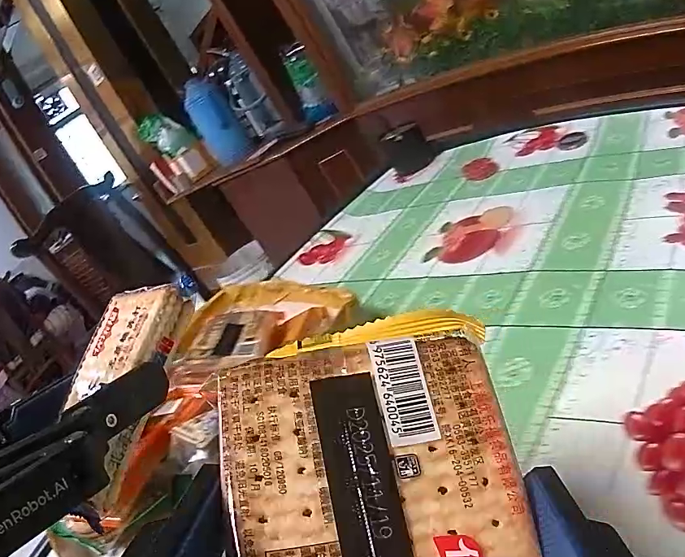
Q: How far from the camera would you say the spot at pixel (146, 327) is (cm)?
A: 20.9 cm
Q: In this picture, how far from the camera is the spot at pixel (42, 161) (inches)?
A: 129.6 in
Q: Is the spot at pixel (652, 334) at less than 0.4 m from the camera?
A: Yes
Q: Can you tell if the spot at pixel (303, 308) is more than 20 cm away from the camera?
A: Yes
